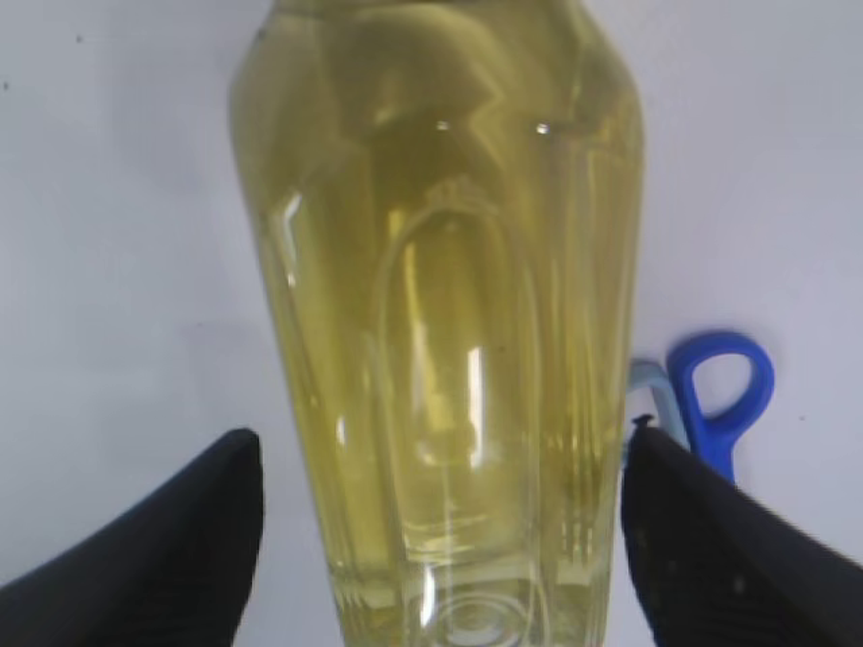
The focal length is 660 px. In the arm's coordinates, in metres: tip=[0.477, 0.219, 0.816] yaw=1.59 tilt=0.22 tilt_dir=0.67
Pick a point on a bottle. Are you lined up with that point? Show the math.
Bottle: pixel (438, 154)
Spot straight below the gripper: (415, 324)
Gap right in the picture ≈ 0.005 m
Gap up in the picture ≈ 0.046 m
Picture right, in the arm's axes = (cos(yaw), sin(yaw)) = (cos(1.59), sin(1.59)) = (-0.019, 1.000)
Picture up, in the arm's axes = (-sin(yaw), cos(yaw)) = (-1.000, -0.019)
Move = gap right * picture right + gap up * picture up = 0.005 * (-0.019, 1.000) + 0.046 * (-1.000, -0.019) = (-0.046, 0.004) m
New position = tip + move = (0.477, 0.219) + (-0.046, 0.004) = (0.431, 0.223) m
Distance to move = sqrt((-0.046)^2 + 0.004^2) = 0.046 m
Lined up (within 0.02 m)? 0.046 >= 0.02, so no
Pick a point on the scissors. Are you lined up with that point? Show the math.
Scissors: pixel (711, 437)
Spot straight below the gripper: (415, 324)
Gap right in the picture ≈ 0.083 m
Gap up in the picture ≈ -0.040 m
Picture right, in the arm's axes = (cos(yaw), sin(yaw)) = (cos(1.59), sin(1.59)) = (-0.019, 1.000)
Picture up, in the arm's axes = (-sin(yaw), cos(yaw)) = (-1.000, -0.019)
Move = gap right * picture right + gap up * picture up = 0.083 * (-0.019, 1.000) + (-0.040) * (-1.000, -0.019) = (0.038, 0.084) m
New position = tip + move = (0.477, 0.219) + (0.038, 0.084) = (0.515, 0.303) m
Distance to move = sqrt(0.038^2 + 0.084^2) = 0.092 m
Lined up (within 0.02 m)? 0.092 >= 0.02, so no
